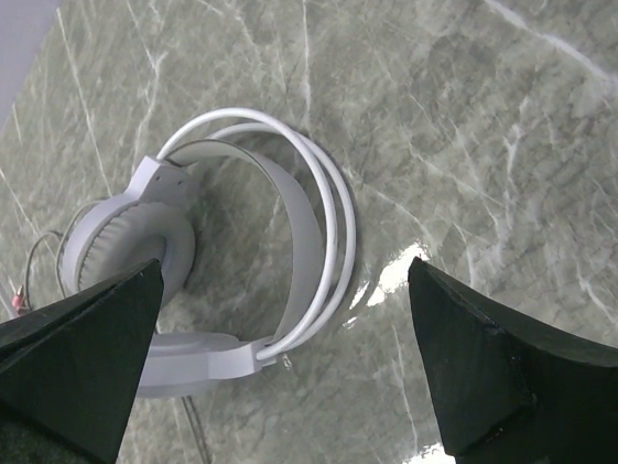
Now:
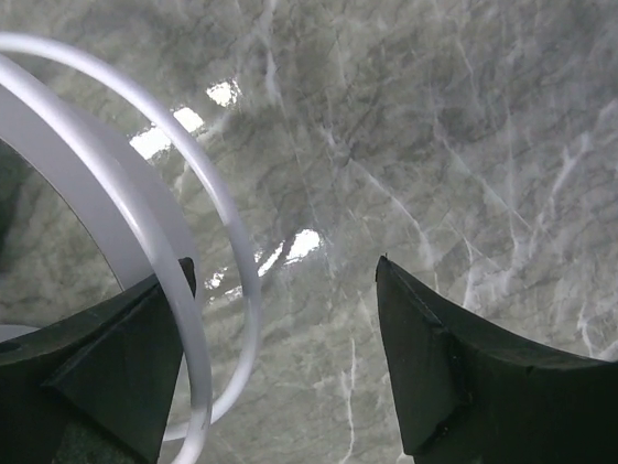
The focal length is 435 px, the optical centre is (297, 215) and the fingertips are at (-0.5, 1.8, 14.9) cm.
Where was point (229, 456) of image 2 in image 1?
[321, 459]
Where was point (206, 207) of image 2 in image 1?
[287, 236]
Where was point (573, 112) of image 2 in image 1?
[500, 113]
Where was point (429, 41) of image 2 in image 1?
[393, 100]
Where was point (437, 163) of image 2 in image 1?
[419, 172]
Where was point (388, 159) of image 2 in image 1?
[386, 177]
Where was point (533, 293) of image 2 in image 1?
[526, 261]
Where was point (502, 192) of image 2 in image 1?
[470, 181]
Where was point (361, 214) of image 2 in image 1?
[378, 220]
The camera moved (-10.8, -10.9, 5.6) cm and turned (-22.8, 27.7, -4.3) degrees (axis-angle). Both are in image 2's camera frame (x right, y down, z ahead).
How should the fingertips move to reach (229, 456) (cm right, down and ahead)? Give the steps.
Same point in image 1: (321, 459)
Lens distortion: small
With the camera's turn undone = (321, 459) rotated by (22.8, -27.7, 4.3) degrees = (95, 268)
Parallax in y = 268 − 456 = -188 px
Pixels from centre = 268 − 215 = 53 px
Depth = (focal length × move down − pixels from centre × move ahead) / parallax = (435 × (-10.9) − 53 × 5.6) / (-188) = (-4741.5 − 296.8) / (-188) = -5038.3 / (-188) = 26.8 cm
Right of the camera ≈ -4.2 cm
Down from the camera ≈ 15.0 cm
From the fingertips = (right, down, depth) − fingertips = (-4.2, 15.0, 26.8) − (-0.5, 1.8, 14.9) = (-3.7, 13.2, 11.9) cm
Would closing now pinch that exact spot? no
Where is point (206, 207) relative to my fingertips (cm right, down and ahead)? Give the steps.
Same point in image 1: (287, 236)
Lens distortion: small
With the camera's turn undone = (287, 236) rotated by (22.8, -27.7, 4.3) degrees = (49, 31)
Parallax in y = 31 − 207 = -176 px
Pixels from centre = 31 − 215 = -184 px
Depth = (focal length × move down − pixels from centre × move ahead) / parallax = (435 × (-10.9) − (-184) × 5.6) / (-176) = (-4741.5 − (-1030.4)) / (-176) = -3711.1 / (-176) = 21.1 cm
Right of the camera = (x − centre x) × depth / focal length = (206 − 297) × 21.1 / 435 = -4.4 cm
Down from the camera = (y − centre y) × depth / focal length = (207 − 215) × 21.1 / 435 = -0.4 cm
From the fingertips = (right, down, depth) − fingertips = (-4.4, -0.4, 21.1) − (-0.5, 1.8, 14.9) = (-3.9, -2.2, 6.2) cm
Would closing now pinch that exact spot? no
